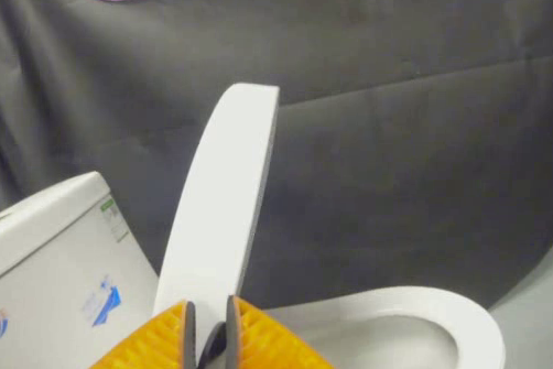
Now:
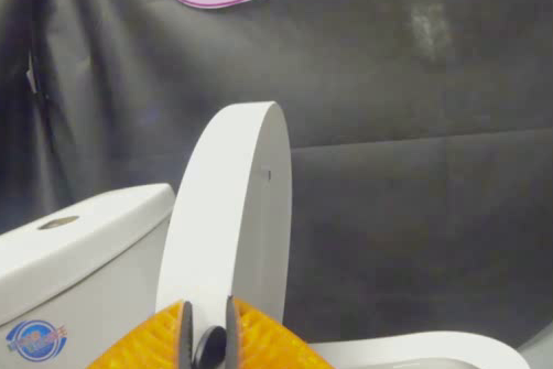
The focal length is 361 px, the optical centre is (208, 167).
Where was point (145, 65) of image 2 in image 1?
[73, 62]
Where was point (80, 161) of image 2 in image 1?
[25, 162]
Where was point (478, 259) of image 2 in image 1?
[432, 207]
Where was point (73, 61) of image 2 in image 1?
[4, 70]
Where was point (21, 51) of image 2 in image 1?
out of view
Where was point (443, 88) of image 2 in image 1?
[360, 42]
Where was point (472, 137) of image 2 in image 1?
[399, 86]
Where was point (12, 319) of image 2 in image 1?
out of view
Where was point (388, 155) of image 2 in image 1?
[315, 115]
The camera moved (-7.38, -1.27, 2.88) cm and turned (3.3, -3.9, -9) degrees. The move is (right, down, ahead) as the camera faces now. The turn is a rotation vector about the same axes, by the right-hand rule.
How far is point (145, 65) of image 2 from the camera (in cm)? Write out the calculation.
Same point in image 1: (73, 62)
Lens distortion: too large to triangulate
Estimated depth ≈ 73.1 cm
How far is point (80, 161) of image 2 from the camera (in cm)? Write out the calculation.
Same point in image 1: (25, 162)
Lens distortion: too large to triangulate
Estimated depth ≈ 66.8 cm
